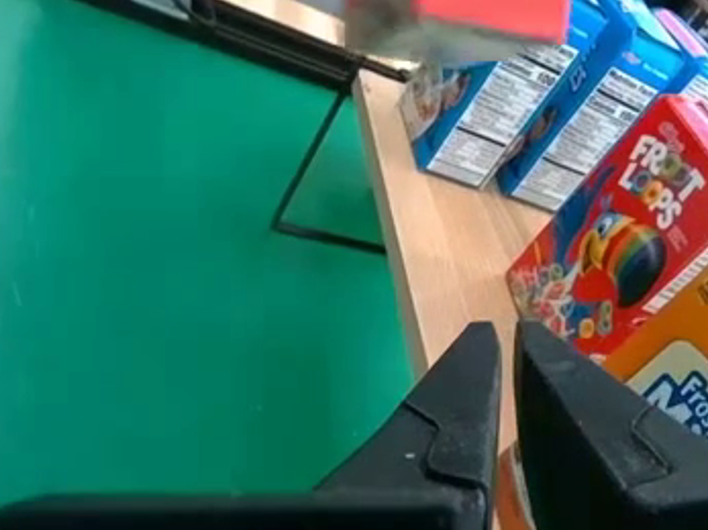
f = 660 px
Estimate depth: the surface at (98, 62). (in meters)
approx. 0.555 m
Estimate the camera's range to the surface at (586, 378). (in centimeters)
approx. 7.9 cm
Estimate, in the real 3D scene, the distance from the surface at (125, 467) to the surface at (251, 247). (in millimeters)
approx. 185 mm
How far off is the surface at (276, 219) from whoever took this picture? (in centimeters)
approx. 50.9 cm
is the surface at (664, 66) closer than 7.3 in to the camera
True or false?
false
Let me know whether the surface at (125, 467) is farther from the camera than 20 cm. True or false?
true
